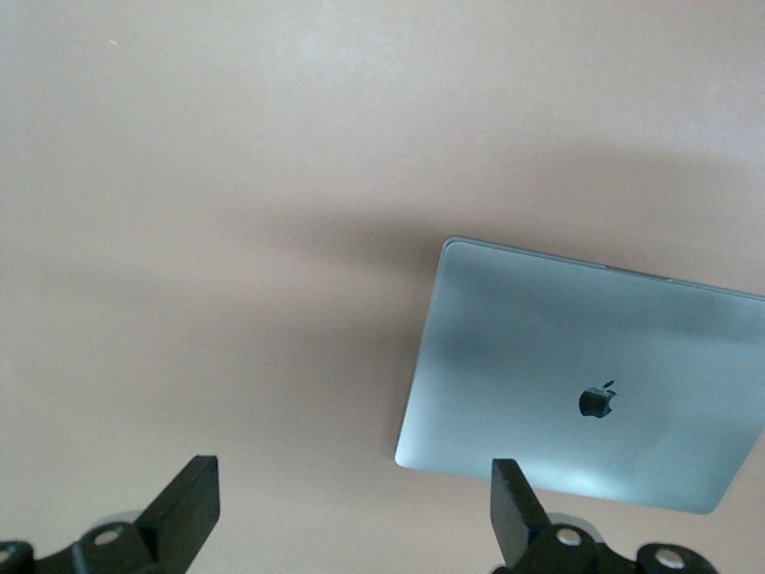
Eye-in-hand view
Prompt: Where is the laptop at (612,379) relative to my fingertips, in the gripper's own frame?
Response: 196 millimetres right, then 28 millimetres down, then 213 millimetres forward.

